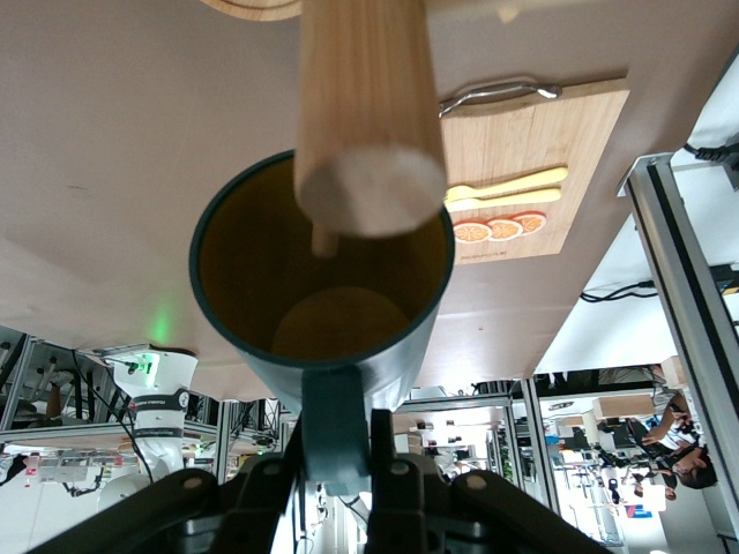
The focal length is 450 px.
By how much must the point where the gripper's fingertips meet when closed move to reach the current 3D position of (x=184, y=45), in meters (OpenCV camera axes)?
(-0.144, -0.255, 0.197)

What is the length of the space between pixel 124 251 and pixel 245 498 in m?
0.654

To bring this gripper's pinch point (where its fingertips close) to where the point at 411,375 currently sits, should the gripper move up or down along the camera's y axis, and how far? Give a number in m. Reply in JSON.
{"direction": "up", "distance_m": 0.029}

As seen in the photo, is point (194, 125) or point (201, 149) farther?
point (201, 149)

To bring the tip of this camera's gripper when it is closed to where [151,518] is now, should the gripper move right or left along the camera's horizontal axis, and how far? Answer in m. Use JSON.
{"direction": "left", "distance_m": 0.038}

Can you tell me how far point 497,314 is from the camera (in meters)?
0.996

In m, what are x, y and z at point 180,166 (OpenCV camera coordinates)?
(-0.214, -0.128, 0.495)

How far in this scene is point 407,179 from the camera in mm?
83

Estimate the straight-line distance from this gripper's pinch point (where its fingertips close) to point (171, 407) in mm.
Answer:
1057

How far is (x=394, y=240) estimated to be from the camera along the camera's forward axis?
0.602ft

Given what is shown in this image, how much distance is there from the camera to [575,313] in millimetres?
1023

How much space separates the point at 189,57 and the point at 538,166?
1.203 feet

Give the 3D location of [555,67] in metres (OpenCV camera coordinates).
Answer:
(0.164, -0.193, 0.398)

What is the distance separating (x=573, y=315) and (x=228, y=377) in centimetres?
102.0

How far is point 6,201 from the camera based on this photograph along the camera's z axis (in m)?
0.536

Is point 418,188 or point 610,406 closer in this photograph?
point 418,188

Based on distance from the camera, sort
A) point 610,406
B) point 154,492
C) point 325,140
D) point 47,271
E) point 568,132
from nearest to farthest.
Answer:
point 325,140 → point 154,492 → point 568,132 → point 47,271 → point 610,406

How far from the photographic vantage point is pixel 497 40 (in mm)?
371

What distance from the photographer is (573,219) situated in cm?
61.2

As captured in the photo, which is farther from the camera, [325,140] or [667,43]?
[667,43]

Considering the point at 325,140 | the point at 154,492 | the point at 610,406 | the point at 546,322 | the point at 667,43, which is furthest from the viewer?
the point at 610,406

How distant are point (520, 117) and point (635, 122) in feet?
0.455

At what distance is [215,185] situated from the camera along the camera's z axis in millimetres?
530

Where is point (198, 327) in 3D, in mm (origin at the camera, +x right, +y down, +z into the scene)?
(-381, 98, 970)

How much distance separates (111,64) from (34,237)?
364mm

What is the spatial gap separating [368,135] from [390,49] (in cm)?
2.3

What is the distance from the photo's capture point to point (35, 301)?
0.803 metres
